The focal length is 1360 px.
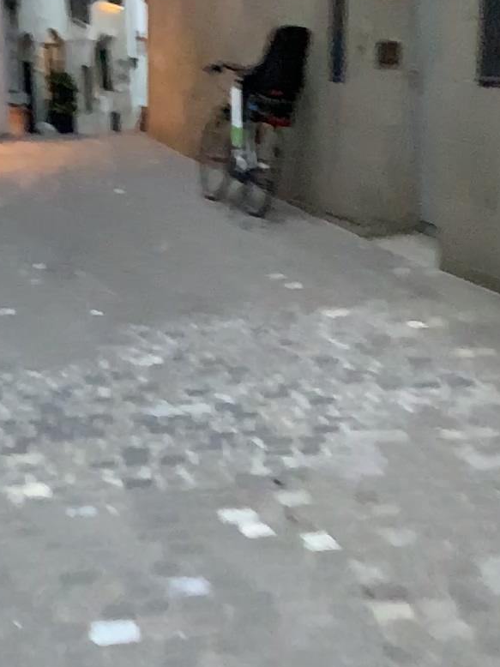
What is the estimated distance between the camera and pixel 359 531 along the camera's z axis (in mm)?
3641

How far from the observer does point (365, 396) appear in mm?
4942

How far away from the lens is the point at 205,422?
187 inches

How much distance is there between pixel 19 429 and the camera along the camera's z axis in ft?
15.9

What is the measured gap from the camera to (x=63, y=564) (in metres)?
3.53
